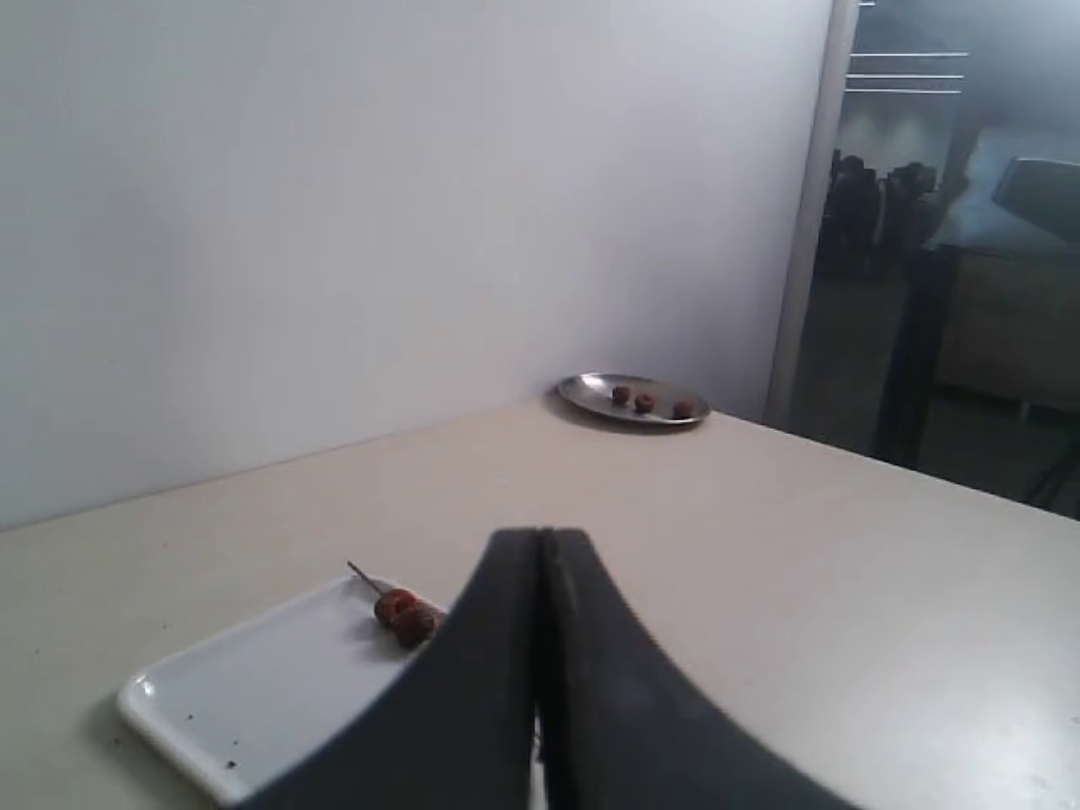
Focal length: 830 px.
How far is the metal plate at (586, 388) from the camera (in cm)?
109.9
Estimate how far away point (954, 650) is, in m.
0.589
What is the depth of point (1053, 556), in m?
0.754
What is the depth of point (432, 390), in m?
0.947
